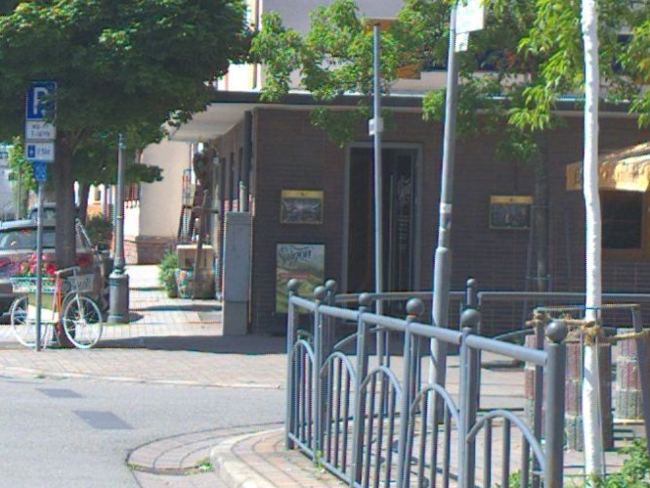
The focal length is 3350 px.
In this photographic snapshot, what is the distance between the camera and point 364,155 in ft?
133

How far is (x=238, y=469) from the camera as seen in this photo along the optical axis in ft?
67.0

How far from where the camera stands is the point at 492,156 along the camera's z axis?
4056 centimetres

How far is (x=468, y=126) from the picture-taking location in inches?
1595

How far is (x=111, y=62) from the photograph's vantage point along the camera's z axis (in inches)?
1463

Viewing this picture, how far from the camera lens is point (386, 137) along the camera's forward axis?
40.5 metres
